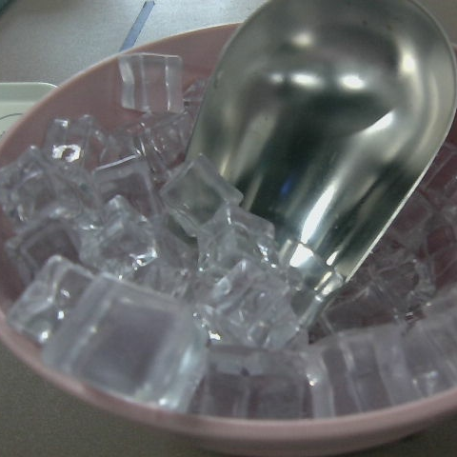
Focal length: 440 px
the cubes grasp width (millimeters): 31
